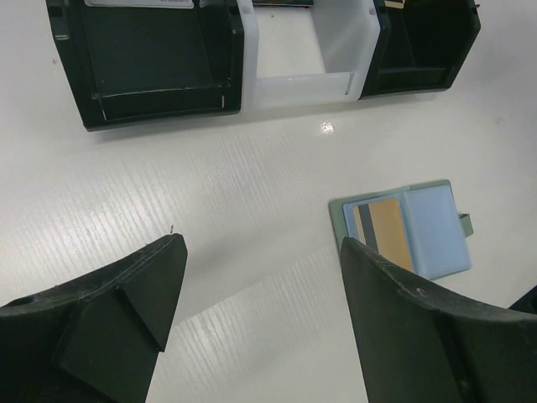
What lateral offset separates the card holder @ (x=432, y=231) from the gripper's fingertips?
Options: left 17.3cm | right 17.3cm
right 17.3cm
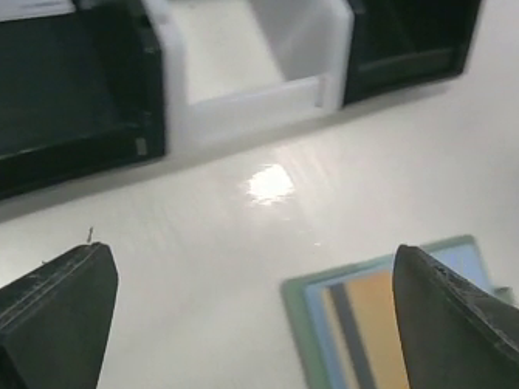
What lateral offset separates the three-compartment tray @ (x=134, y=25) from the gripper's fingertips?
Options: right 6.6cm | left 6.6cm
left 6.6cm
